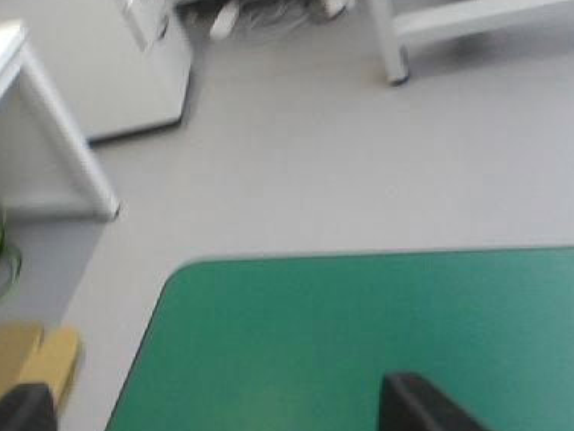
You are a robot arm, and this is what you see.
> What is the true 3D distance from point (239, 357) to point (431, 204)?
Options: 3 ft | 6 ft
3 ft
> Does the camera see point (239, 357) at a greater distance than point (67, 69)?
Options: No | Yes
No
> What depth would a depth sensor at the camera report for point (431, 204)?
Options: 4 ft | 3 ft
4 ft
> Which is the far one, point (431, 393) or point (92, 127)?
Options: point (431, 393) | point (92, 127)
point (92, 127)
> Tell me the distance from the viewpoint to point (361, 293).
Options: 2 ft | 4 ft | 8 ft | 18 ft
2 ft
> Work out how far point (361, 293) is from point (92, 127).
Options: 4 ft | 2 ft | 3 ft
4 ft
